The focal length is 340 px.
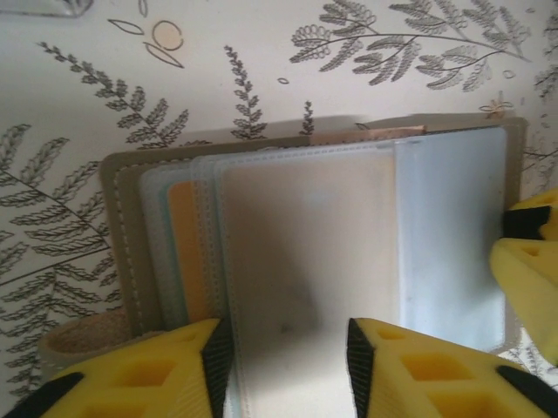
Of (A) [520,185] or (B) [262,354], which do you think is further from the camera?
(A) [520,185]

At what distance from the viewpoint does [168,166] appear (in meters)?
0.08

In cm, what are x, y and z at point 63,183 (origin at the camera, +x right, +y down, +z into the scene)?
(-5.3, -0.6, 8.2)

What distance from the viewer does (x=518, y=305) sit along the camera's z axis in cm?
11.8

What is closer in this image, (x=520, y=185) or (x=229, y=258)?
(x=229, y=258)

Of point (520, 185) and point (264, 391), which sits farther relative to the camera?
point (520, 185)

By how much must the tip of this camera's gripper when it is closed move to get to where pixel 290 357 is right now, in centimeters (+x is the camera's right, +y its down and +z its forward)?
(0.1, 1.1, 0.9)

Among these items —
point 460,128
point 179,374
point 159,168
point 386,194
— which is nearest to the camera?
point 179,374

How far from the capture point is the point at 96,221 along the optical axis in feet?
0.28

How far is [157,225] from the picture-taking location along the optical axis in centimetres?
8.6

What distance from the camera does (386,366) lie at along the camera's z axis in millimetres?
63

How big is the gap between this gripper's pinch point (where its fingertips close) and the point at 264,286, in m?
0.01

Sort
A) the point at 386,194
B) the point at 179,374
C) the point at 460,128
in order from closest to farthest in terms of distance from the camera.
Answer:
the point at 179,374
the point at 386,194
the point at 460,128

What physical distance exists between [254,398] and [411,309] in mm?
63

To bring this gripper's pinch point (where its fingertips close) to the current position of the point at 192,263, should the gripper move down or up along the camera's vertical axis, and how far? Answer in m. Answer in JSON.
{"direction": "up", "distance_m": 0.020}

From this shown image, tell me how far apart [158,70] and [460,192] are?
0.11 meters

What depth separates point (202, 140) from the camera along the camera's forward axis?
0.09 metres

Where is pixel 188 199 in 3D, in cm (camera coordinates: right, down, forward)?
(-2.4, -0.2, 8.6)

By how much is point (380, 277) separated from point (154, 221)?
2.89 inches

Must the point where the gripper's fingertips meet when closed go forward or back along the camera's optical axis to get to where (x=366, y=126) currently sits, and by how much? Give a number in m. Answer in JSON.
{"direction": "forward", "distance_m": 0.021}

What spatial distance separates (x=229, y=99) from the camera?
0.10 meters

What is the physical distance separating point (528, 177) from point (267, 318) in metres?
0.14

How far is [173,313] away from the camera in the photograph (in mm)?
92

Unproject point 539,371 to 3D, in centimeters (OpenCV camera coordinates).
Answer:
(13.7, 8.6, 17.9)

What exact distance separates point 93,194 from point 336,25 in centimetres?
8.6

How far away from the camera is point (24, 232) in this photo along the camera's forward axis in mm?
80

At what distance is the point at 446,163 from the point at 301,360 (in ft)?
0.28
